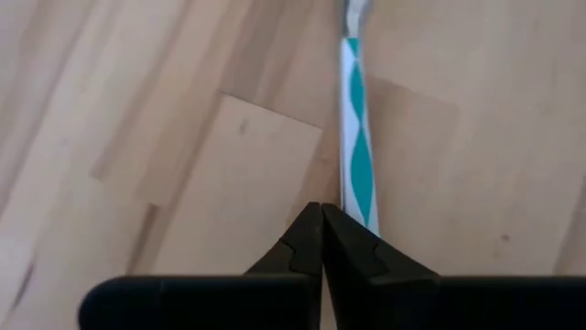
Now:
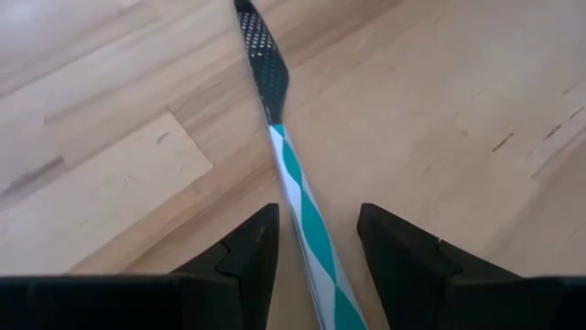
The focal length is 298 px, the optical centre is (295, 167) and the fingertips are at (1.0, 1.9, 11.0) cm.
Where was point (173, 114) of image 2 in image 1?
[233, 95]
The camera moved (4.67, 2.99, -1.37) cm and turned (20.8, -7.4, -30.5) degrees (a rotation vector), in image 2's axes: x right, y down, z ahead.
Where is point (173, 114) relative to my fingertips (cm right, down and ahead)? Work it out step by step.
Same point in image 1: (233, 95)
Lens distortion: small
Without the rotation = (233, 95) rotated by (-20.8, 7.4, 30.5) degrees = (288, 190)
Parallax in x = 288 − 173 = 115 px
Pixels from centre = 288 − 295 = -7 px
Depth = (focal length × move right − pixels from centre × move ahead) ÷ parallax = (298 × 4.67 − (-7) × (-1.37)) ÷ 115 = (1391.66 − 9.59) ÷ 115 = 1382.07 ÷ 115 = 12.0 cm
Right of the camera = (x − centre x) × depth ÷ focal length = (173 − 295) × 12.0 ÷ 298 = -4.9 cm
Down from the camera = (y − centre y) × depth ÷ focal length = (114 − 167) × 12.0 ÷ 298 = -2.1 cm
From the fingertips = (right, down, depth) − fingertips = (-4.9, -2.1, 12.0) − (1.0, 1.9, 11.0) = (-5.9, -4.0, 1.0) cm
Between the fingers? no
